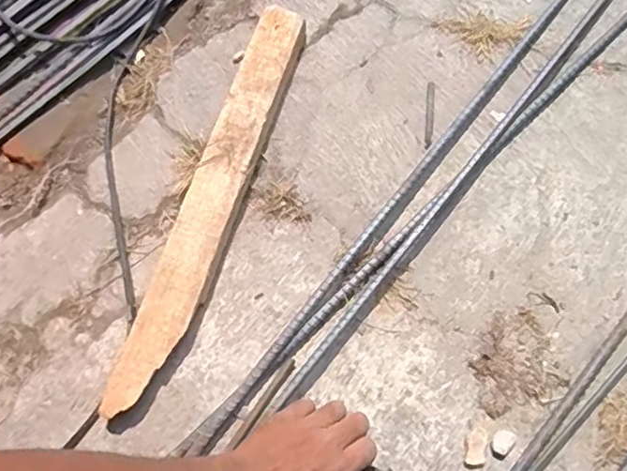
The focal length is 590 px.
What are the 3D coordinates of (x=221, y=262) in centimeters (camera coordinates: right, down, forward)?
(-10.0, 2.9, 65.4)

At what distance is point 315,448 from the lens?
50.4 centimetres

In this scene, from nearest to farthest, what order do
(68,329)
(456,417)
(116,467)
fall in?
1. (116,467)
2. (456,417)
3. (68,329)

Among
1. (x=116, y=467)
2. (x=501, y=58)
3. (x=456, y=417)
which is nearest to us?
(x=116, y=467)

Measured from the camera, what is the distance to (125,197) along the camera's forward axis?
0.70 meters

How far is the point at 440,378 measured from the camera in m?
0.60

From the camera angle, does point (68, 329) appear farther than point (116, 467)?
Yes

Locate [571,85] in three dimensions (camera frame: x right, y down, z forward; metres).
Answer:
(0.321, -0.186, 0.720)

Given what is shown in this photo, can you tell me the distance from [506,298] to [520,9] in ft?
1.29

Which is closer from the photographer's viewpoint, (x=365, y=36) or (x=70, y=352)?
(x=70, y=352)

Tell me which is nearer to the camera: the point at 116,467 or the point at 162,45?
the point at 116,467

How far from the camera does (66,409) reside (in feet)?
2.02

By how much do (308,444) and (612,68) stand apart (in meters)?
0.58

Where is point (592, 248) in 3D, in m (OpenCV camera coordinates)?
(0.310, 0.014, 0.640)

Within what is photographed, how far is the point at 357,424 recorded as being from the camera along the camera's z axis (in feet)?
1.77

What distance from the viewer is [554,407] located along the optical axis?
57.4cm

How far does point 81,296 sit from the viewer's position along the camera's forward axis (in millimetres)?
656

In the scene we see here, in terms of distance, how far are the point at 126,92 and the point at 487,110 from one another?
44.9cm

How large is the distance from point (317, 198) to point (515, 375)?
0.945ft

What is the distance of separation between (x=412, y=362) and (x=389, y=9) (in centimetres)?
46.2

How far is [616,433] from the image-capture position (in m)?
0.56

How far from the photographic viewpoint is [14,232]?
69.3 centimetres

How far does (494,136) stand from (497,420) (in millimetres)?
314
